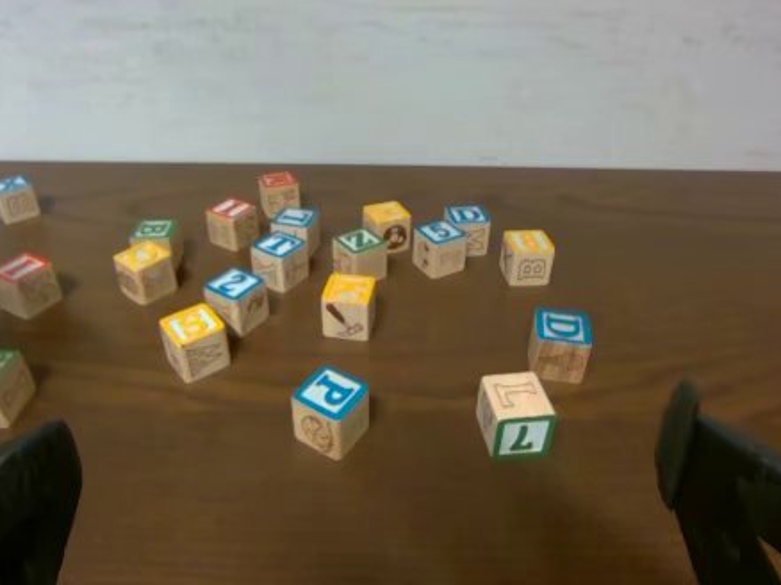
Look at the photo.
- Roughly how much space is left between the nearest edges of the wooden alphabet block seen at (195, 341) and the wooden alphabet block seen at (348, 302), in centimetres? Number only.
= 5.9
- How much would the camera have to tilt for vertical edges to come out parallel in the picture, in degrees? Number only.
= 35
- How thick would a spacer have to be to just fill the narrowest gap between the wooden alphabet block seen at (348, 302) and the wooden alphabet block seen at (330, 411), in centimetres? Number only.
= 6.1
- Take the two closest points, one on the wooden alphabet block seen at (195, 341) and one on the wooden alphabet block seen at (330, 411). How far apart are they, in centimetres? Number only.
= 6.8
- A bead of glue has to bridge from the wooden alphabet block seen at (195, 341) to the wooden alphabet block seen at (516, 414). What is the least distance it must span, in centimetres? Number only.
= 14.6
